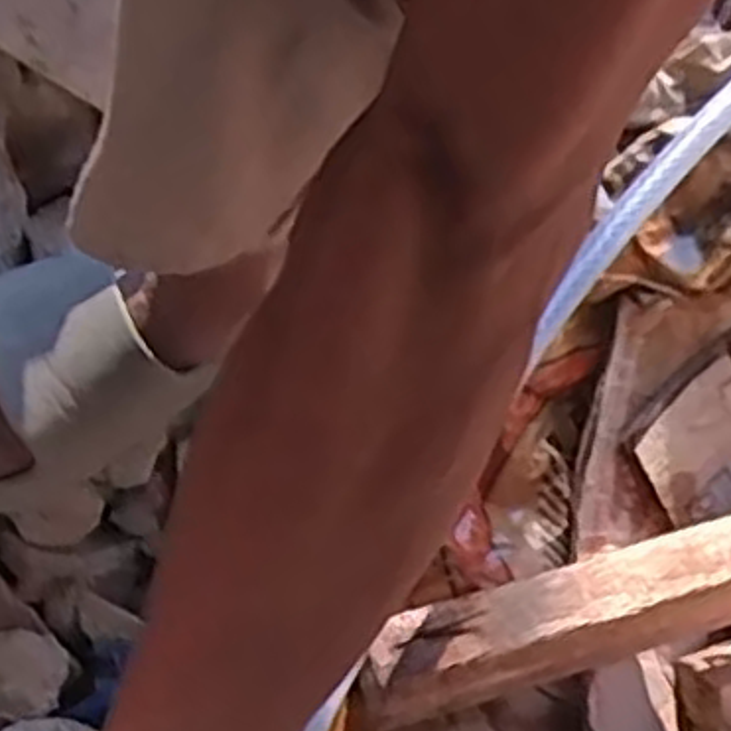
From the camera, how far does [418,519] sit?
1.012ft

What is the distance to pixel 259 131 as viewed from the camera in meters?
0.420

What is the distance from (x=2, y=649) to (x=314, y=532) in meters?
0.413

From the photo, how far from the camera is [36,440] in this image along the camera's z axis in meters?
0.573

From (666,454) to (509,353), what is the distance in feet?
1.396

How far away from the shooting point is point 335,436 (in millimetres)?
290

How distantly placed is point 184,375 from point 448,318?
1.089 feet

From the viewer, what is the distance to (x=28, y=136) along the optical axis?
0.674m

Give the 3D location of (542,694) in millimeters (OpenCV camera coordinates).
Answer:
(100, 188, 654)

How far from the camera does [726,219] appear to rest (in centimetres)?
71.6

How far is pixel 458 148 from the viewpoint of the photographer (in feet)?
0.920

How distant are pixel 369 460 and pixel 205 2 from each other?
142 mm

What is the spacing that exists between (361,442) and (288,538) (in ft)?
0.102

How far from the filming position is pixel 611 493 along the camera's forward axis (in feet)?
2.312

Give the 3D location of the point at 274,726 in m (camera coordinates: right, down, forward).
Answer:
(-0.024, 0.094, 0.292)

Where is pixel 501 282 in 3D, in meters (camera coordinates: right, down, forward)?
(0.035, -0.021, 0.309)

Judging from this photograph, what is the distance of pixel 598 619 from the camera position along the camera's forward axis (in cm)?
61.9
